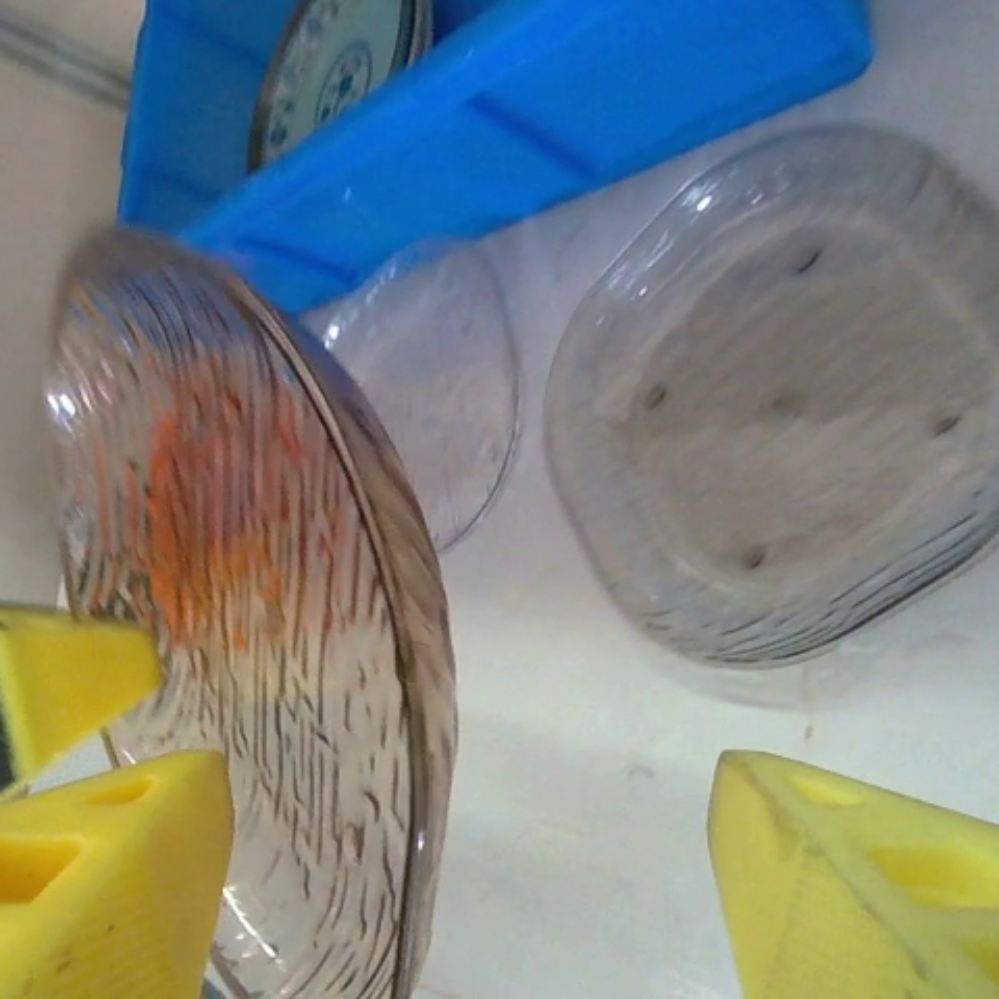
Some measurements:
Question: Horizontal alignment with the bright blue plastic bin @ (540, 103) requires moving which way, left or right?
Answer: Right, I think.

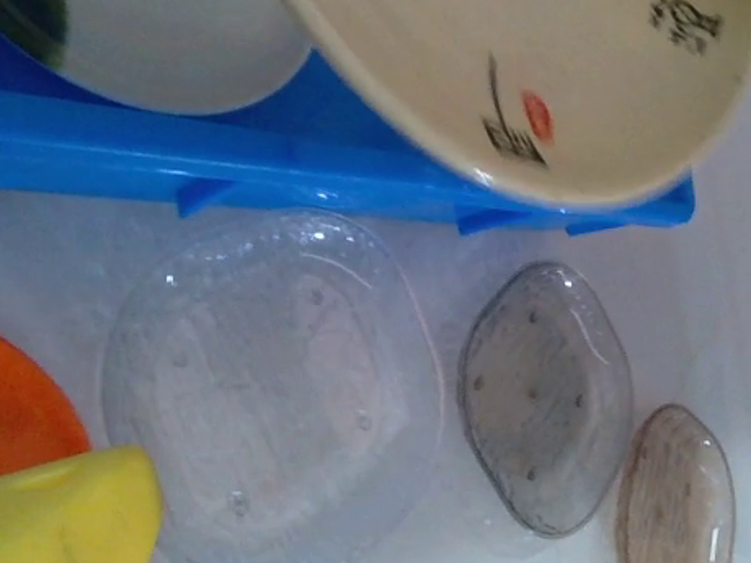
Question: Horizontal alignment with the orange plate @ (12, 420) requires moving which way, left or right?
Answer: Left, I think.

